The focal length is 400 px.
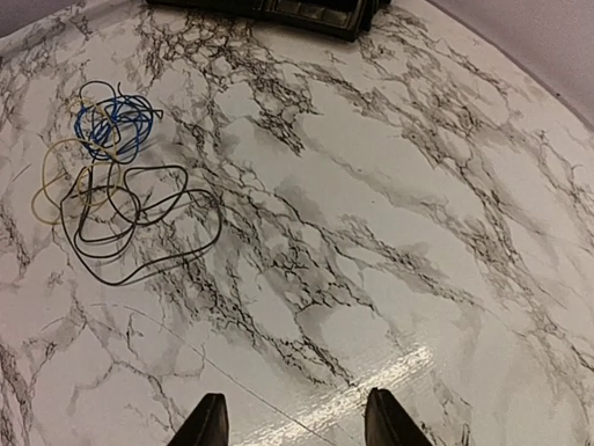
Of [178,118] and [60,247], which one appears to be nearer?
[60,247]

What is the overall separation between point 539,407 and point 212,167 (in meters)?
0.325

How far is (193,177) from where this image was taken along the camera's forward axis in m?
0.338

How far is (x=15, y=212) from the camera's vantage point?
32.4cm

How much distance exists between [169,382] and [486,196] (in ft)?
0.959

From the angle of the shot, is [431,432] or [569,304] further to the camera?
[569,304]

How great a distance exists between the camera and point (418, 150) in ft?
1.149

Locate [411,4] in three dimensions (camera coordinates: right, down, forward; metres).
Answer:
(0.168, -0.316, 0.504)

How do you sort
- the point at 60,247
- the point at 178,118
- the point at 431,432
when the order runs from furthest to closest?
the point at 178,118 → the point at 60,247 → the point at 431,432

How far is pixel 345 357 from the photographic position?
10.03 inches

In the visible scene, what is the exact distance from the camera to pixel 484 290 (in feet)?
0.904

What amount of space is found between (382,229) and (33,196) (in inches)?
12.93

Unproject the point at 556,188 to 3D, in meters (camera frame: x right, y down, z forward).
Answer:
(0.246, -0.031, 0.324)

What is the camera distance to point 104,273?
29.0cm

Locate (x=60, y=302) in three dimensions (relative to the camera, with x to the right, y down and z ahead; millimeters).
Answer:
(-187, 65, 276)

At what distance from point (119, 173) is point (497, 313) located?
1.117ft

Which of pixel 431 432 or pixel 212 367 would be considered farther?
pixel 212 367

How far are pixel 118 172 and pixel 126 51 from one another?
0.218 m

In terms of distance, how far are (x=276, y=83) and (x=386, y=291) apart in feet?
0.808

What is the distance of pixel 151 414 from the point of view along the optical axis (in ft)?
0.768

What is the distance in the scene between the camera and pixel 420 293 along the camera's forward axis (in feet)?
0.908

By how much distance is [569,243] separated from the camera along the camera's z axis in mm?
292

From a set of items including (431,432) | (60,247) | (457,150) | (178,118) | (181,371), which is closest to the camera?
(431,432)
